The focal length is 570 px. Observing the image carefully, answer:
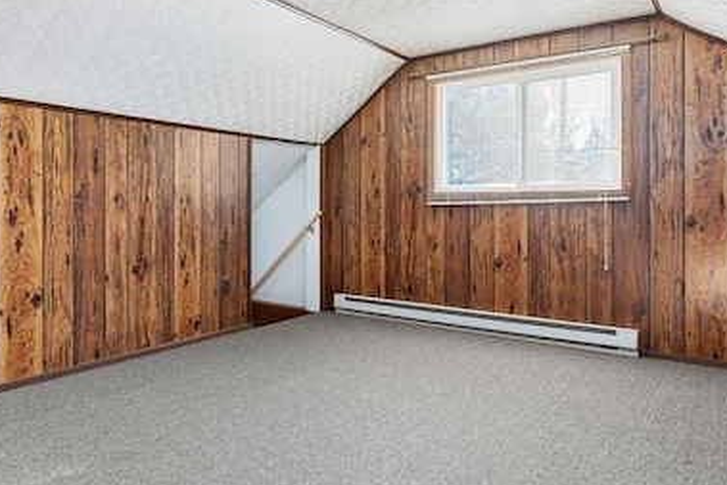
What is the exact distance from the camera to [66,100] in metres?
2.82

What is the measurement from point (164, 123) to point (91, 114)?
1.73 feet

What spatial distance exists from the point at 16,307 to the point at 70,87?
1.18 meters

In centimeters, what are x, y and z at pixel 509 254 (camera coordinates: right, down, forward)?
(98, 6, 419)

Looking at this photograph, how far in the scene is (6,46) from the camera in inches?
90.6

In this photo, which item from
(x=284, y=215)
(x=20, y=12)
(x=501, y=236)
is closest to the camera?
(x=20, y=12)

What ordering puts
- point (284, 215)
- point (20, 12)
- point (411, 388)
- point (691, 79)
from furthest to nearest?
point (284, 215)
point (691, 79)
point (411, 388)
point (20, 12)

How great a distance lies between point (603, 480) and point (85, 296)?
2607 millimetres

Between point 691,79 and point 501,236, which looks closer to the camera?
point 691,79

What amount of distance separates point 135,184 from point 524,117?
267cm

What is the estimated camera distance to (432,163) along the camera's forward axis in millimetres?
4417

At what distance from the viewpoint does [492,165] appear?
426cm

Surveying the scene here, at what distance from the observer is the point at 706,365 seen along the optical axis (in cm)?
366

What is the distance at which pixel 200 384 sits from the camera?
2935 millimetres

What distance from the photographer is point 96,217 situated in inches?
123

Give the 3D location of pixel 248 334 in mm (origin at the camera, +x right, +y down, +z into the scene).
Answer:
(-847, 655, 4129)

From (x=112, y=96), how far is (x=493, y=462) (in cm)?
256

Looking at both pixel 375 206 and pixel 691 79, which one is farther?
pixel 375 206

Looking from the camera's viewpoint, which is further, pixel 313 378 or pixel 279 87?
pixel 279 87

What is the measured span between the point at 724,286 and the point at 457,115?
1.93 m

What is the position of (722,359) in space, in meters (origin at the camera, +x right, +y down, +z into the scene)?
(1.97, 0.63, 3.64)

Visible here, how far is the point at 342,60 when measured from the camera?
3.93m

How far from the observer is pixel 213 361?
11.1 feet
